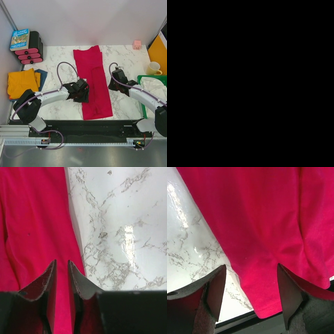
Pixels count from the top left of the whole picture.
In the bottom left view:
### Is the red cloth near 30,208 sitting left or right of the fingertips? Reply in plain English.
To bring the tool in line with the red cloth near 30,208, nudge it left.

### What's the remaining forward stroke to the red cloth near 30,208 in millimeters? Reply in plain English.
To be level with the red cloth near 30,208, the gripper must still advance 105 mm.

